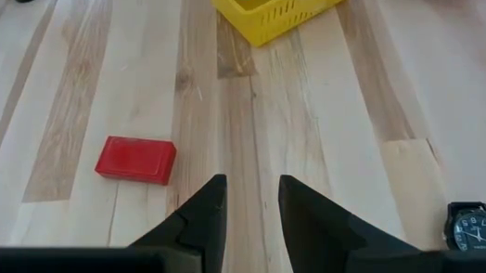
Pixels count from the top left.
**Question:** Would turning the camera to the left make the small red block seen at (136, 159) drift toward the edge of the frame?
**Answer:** no

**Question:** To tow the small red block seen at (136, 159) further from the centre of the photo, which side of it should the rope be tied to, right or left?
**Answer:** left

